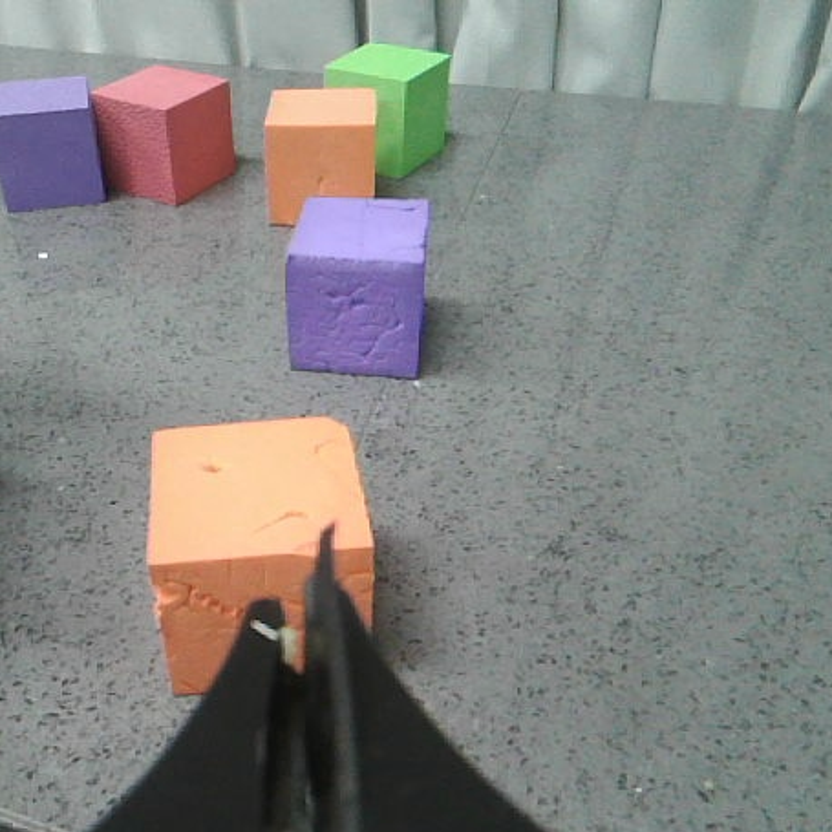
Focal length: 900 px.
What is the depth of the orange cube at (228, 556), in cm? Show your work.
Actual size: about 6.2 cm
Edge pixels: (148, 564), (372, 543)
Size in pixels = sqrt((372 - 148)^2 + (564 - 543)^2) = 225 px
Depth = focal length * actual size / size in pixels = 900 * 6.2 / 225 = 24.8 cm
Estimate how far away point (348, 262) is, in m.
0.377
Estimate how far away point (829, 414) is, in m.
0.381
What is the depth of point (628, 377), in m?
0.406
